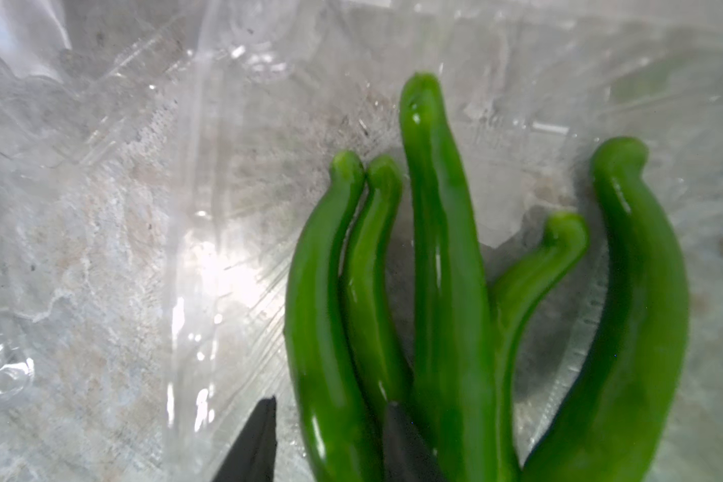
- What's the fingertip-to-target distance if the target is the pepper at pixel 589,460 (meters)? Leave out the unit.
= 0.064
